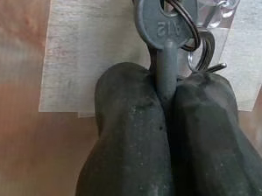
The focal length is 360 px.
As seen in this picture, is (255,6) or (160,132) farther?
(255,6)

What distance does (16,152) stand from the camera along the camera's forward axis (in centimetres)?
11.0

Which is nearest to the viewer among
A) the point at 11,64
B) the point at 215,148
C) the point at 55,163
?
the point at 215,148

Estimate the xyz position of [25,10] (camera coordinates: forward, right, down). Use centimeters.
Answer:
(8.8, -2.7, -2.2)

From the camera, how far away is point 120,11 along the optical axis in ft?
0.331

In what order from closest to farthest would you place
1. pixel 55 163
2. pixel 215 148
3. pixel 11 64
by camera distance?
pixel 215 148 → pixel 11 64 → pixel 55 163

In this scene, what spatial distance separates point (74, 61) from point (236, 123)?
0.049 metres

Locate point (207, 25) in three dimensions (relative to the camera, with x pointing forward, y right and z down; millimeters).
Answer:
(120, 26, -25)

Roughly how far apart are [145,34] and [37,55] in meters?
0.030

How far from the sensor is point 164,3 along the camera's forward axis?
94 millimetres

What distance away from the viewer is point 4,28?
0.088m

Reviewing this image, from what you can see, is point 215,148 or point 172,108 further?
point 172,108

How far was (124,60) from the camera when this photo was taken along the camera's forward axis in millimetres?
110

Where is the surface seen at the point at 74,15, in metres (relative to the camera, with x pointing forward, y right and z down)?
(0.095, -0.016, -0.023)

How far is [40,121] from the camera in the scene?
0.356 ft

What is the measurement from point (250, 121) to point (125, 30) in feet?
0.296

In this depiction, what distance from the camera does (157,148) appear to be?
6.6cm

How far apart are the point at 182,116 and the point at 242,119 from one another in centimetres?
8.9

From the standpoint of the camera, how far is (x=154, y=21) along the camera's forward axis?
0.092m

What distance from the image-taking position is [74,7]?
0.309 ft

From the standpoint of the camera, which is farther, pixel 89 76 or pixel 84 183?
pixel 89 76

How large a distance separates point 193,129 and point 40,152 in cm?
6.0
